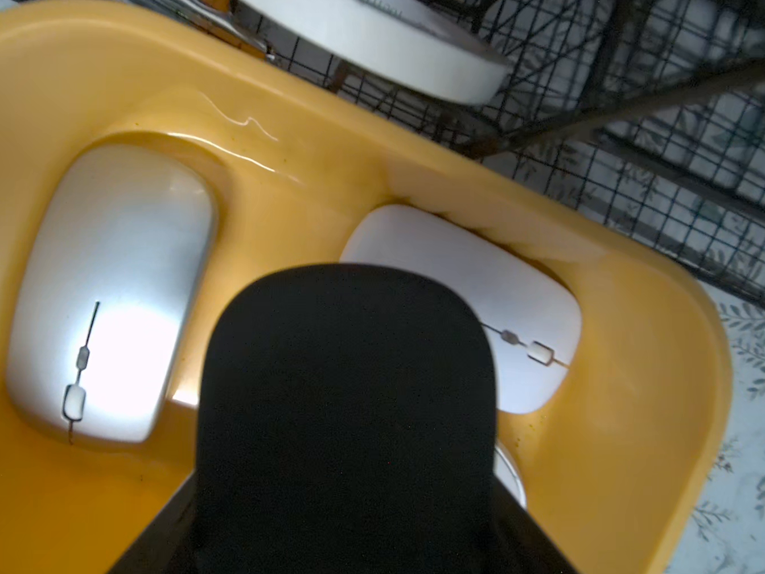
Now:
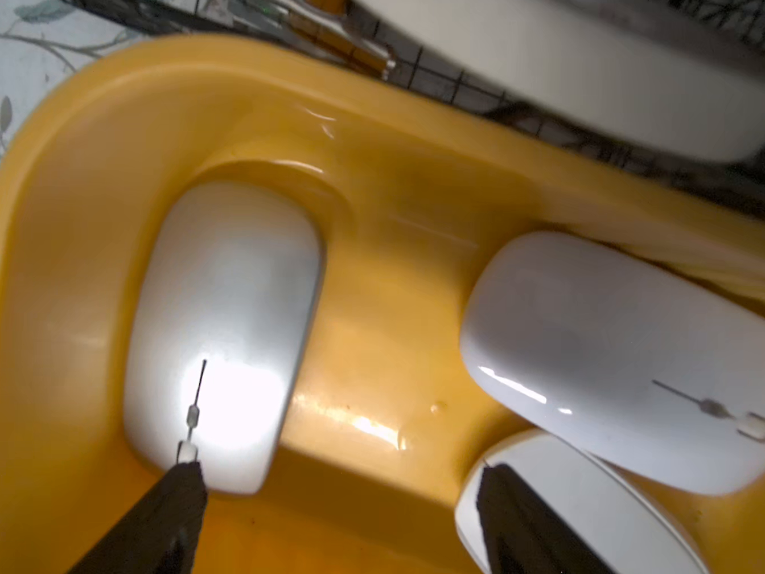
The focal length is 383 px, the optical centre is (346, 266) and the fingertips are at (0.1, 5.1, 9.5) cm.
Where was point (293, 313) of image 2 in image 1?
[185, 265]
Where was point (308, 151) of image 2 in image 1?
[205, 127]
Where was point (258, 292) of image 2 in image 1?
[153, 243]
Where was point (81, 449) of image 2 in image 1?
out of view
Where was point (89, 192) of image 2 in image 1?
out of view
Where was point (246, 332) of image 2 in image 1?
[139, 278]
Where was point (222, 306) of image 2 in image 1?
[117, 255]
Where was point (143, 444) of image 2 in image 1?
[27, 397]
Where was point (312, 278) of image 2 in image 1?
[203, 235]
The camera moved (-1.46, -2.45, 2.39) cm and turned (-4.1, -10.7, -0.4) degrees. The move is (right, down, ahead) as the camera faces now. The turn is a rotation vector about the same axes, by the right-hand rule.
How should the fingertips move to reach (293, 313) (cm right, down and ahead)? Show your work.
Match in image 1: (185, 265)
Lens distortion: small
Corrected for the turn = (185, 265) rotated by (4.1, 10.7, 0.4) degrees = (264, 237)
Disparity in y = 237 - 313 = -76 px
Pixels from centre = 237 - 266 = -29 px
Depth = (focal length * move down - pixels from centre * move ahead) / disparity = (383 * (-2.45) - (-29) * 2.39) / (-76) = (-938.35 - (-69.31)) / (-76) = -869.04 / (-76) = 11.4 cm
Right of the camera = (x - centre x) * depth / focal length = (293 - 346) * 11.4 / 383 = -1.6 cm
Down from the camera = (y - centre y) * depth / focal length = (313 - 266) * 11.4 / 383 = 1.4 cm
From the fingertips = (right, down, depth) - fingertips = (-1.6, 1.4, 11.4) - (0.1, 5.1, 9.5) = (-1.7, -3.7, 1.9) cm
Between the fingers? no
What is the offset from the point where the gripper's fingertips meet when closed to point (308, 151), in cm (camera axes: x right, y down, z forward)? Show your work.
Match in image 1: (205, 127)
Lens distortion: small, but non-square pixels can throw off triangulation
Estimated depth ≈ 12.1 cm
Right of the camera ≈ -1.2 cm
Down from the camera ≈ -3.4 cm
From the fingertips = (right, down, depth) - fingertips = (-1.2, -3.4, 12.1) - (0.1, 5.1, 9.5) = (-1.3, -8.5, 2.6) cm
Between the fingers? no
